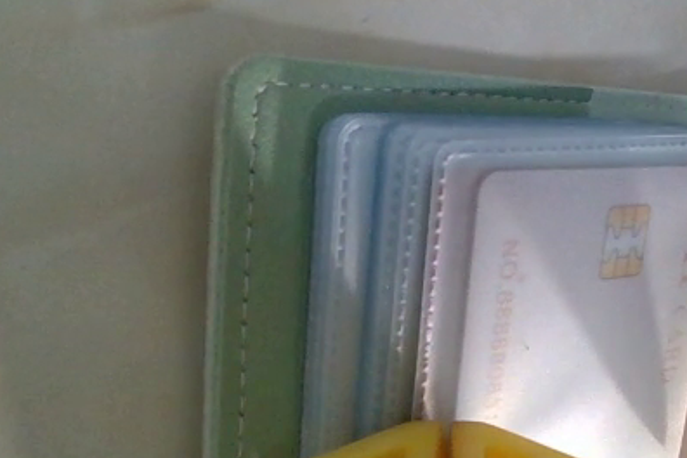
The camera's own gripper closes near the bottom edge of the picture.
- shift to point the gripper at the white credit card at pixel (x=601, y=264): Right 22 millimeters and up 21 millimeters
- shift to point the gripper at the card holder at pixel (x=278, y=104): Left 19 millimeters and up 48 millimeters
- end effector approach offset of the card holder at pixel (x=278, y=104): 6 millimeters
